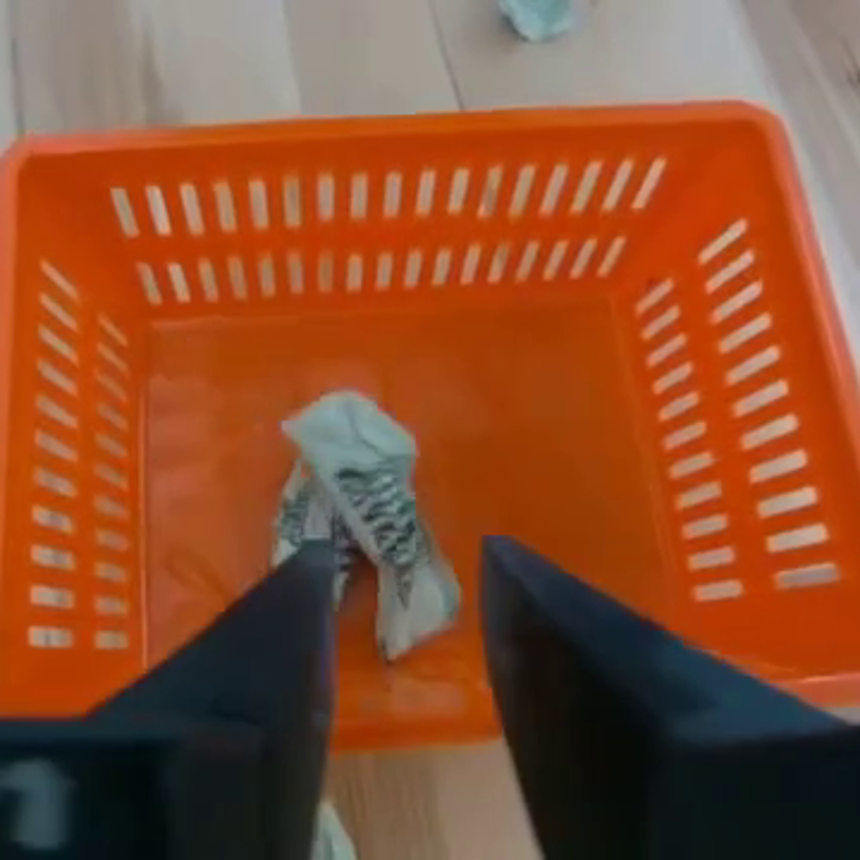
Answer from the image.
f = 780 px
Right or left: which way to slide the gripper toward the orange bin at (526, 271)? Right.
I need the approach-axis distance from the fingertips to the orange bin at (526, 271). ~9.6 centimetres.
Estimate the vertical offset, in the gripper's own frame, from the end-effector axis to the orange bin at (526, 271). Up: 2.9 centimetres.
